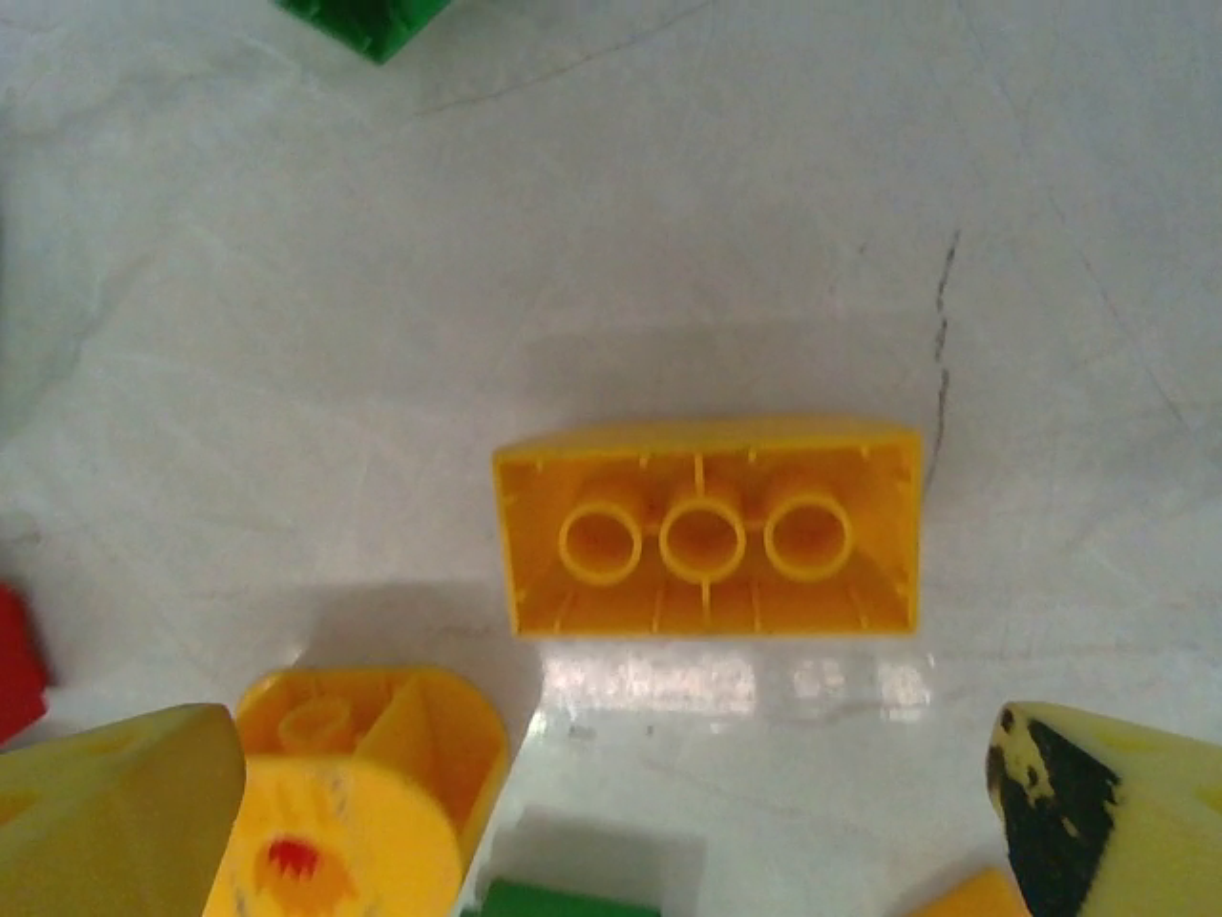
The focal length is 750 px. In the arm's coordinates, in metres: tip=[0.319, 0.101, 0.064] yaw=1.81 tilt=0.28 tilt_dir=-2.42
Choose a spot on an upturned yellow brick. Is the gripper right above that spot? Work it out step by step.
Upturned yellow brick: pixel (707, 526)
Spot straight below the gripper: (635, 643)
Offset right in the picture ≈ 0.010 m
Offset up in the picture ≈ 0.017 m
Picture right, in the arm's axes = (cos(yaw), sin(yaw)) = (cos(1.81), sin(1.81)) = (-0.237, 0.972)
Picture up, in the arm's axes = (-sin(yaw), cos(yaw)) = (-0.972, -0.237)
Move = offset right × picture right + offset up × picture up = 0.010 × (-0.237, 0.972) + 0.017 × (-0.972, -0.237) = (-0.019, 0.006) m
Goal = tip + move = (0.319, 0.101) + (-0.019, 0.006) = (0.300, 0.107) m
Distance to move = √((-0.019)² + 0.006²) = 0.01992 m
Lined up (within 0.02 m)? 0.01992 < 0.02, so yes
